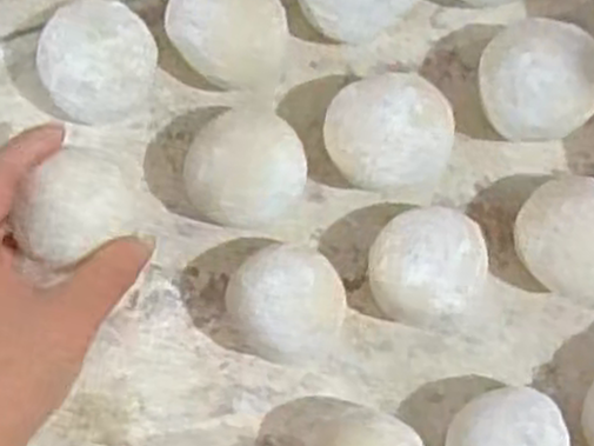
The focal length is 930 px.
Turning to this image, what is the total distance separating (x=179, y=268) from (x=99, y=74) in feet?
0.333

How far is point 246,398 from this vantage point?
461 millimetres

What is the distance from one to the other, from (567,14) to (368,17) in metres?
0.098

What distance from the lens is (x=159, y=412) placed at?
46.8 cm

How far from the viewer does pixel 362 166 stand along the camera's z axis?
1.373 feet

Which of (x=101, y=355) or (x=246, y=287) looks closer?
(x=246, y=287)

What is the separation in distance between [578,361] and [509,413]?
2.22 inches

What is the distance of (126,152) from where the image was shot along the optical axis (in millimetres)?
474

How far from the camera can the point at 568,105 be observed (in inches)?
15.95

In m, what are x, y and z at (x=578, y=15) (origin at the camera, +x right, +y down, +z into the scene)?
(0.133, -0.097, 0.449)

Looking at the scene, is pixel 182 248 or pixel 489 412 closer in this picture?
pixel 489 412

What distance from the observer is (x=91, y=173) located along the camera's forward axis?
410mm

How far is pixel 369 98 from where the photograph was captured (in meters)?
0.414

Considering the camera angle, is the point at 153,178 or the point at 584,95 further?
the point at 153,178

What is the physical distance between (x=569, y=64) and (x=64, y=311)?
237 millimetres

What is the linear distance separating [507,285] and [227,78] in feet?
0.536

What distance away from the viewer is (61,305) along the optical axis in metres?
0.384

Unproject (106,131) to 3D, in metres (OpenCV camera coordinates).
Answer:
(-0.096, -0.045, 0.480)

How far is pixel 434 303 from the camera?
406 millimetres

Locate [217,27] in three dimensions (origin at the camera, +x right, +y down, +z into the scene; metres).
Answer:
(-0.035, -0.084, 0.420)

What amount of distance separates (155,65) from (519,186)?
18.4 cm
